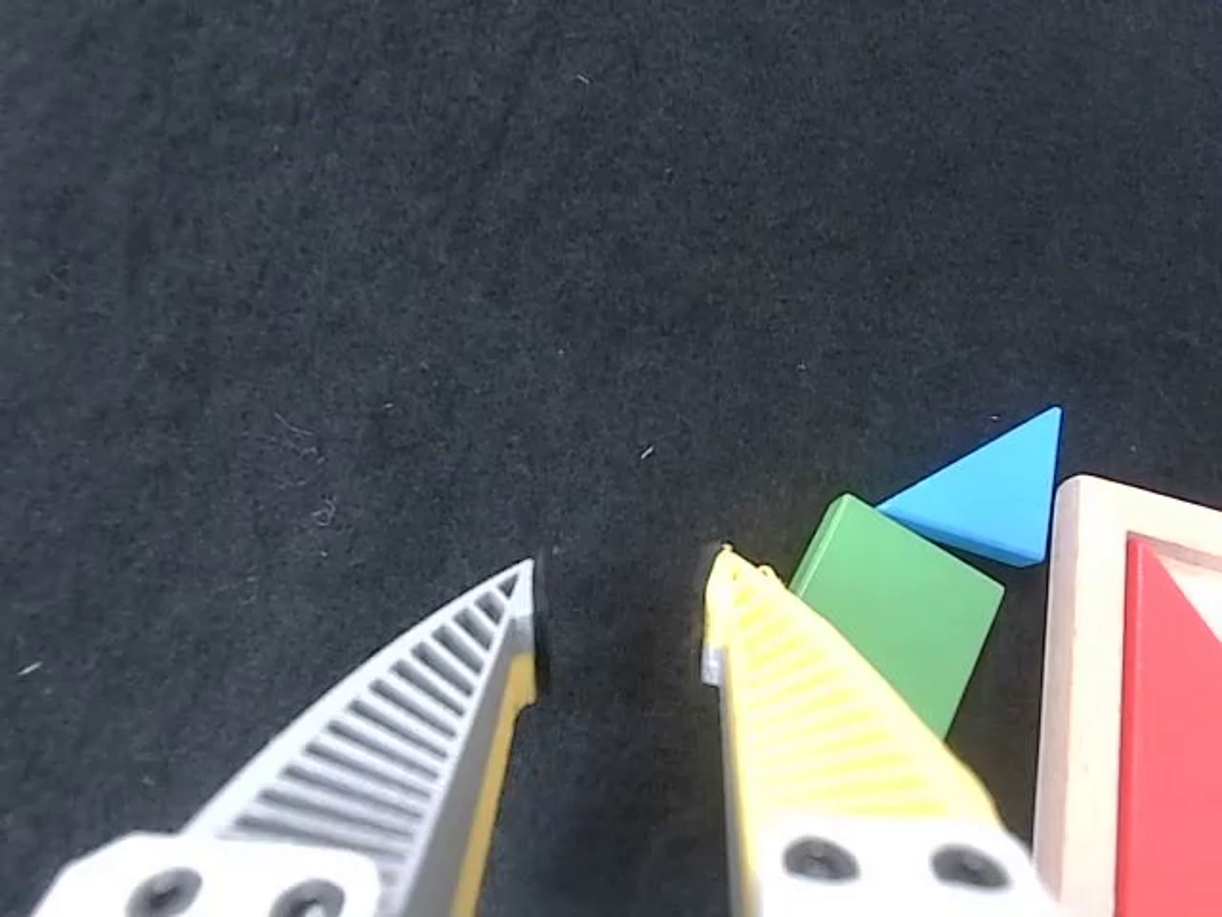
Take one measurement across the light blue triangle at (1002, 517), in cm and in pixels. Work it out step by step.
Real size ≈ 2.4 cm
Edge pixels: (967, 455), (1029, 564)
Size in pixels = √((1029 − 967)² + (564 − 455)²) = 125 px
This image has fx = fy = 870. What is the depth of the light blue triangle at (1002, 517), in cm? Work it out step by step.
Distance from the camera = focal length × real size / size in pixels = 870 × 2.4 / 125 = 16.7 cm
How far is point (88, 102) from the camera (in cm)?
18.3
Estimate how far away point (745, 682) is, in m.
0.11
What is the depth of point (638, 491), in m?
0.17
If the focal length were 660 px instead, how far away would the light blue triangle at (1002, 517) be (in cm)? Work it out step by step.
Distance from the camera = focal length × real size / size in pixels = 660 × 2.4 / 125 = 12.7 cm
